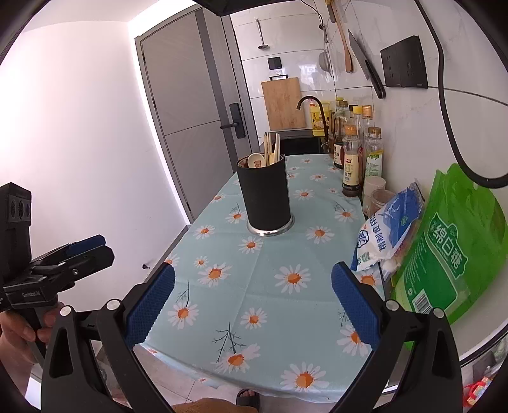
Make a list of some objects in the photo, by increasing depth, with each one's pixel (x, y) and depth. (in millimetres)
blue white salt bag: [381, 235]; 295 mm
black kitchen knife: [368, 69]; 329 mm
glass sauce bottle: [374, 147]; 378 mm
black utensil holder: [265, 190]; 393 mm
glass sauce bottle: [367, 115]; 397 mm
white spoon: [256, 160]; 454 mm
glass sauce bottle: [357, 121]; 472 mm
glass sauce bottle: [351, 184]; 490 mm
wooden spatula: [348, 60]; 504 mm
glass sauce bottle: [341, 118]; 592 mm
glass sauce bottle: [334, 137]; 654 mm
wooden cutting board: [282, 97]; 1147 mm
yellow food package: [317, 127]; 1152 mm

